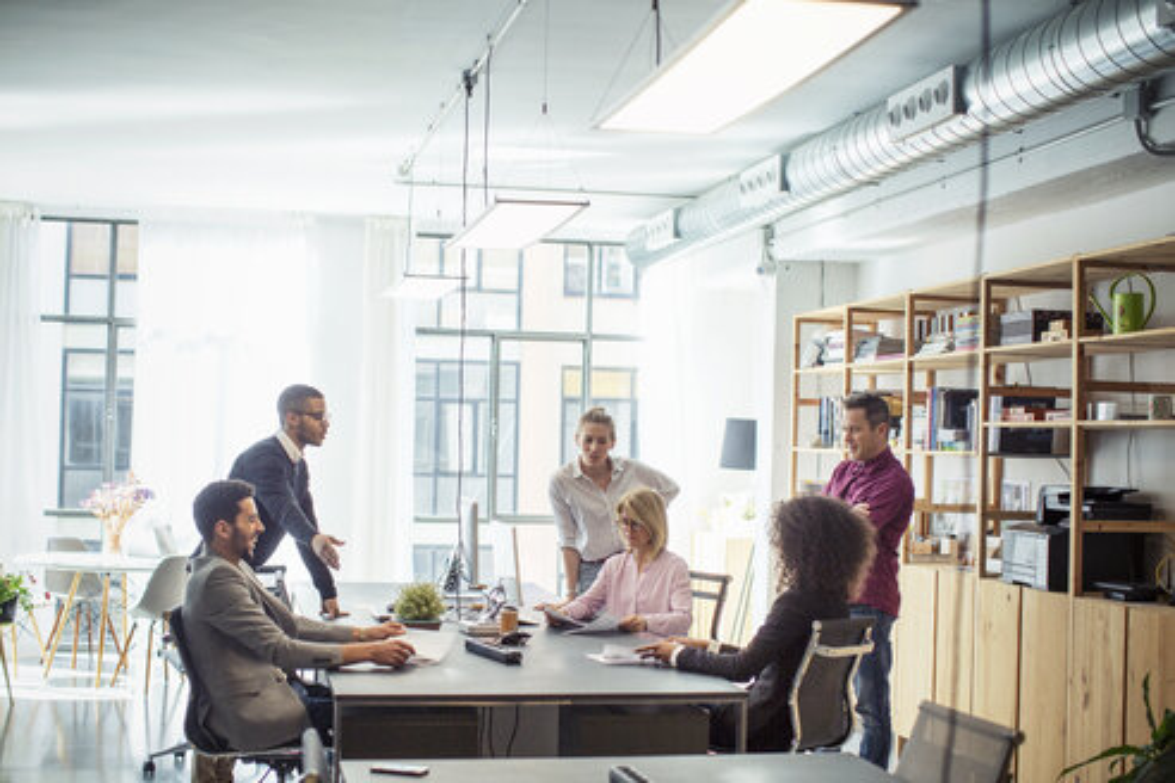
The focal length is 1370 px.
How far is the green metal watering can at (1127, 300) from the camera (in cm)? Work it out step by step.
Opposite edges: (1089, 298), (1157, 298)
Physical size across the view ≈ 25.1 cm
Apparent size = 1157 - 1089 = 68 px
Depth = focal length × physical size / apparent size = 1370 × 25.1 / 68 = 505.7 cm
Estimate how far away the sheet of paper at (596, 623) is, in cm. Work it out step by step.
Opposite edges: (574, 622), (620, 619)
Physical size across the view ≈ 15.5 cm
Apparent size = √((620 - 574)² + (622 - 619)²) = 46 px
Depth = focal length × physical size / apparent size = 1370 × 15.5 / 46 = 461.6 cm
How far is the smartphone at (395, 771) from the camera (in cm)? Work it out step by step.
Opposite edges: (369, 770), (429, 772)
Physical size across the view ≈ 11.9 cm
Apparent size = √((429 - 369)² + (772 - 770)²) = 60 px
Depth = focal length × physical size / apparent size = 1370 × 11.9 / 60 = 271.7 cm
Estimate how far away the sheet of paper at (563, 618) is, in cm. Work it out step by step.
Opposite edges: (543, 610), (581, 625)
Physical size across the view ≈ 14.1 cm
Apparent size = √((581 - 543)² + (625 - 610)²) = 41 px
Depth = focal length × physical size / apparent size = 1370 × 14.1 / 41 = 471.1 cm
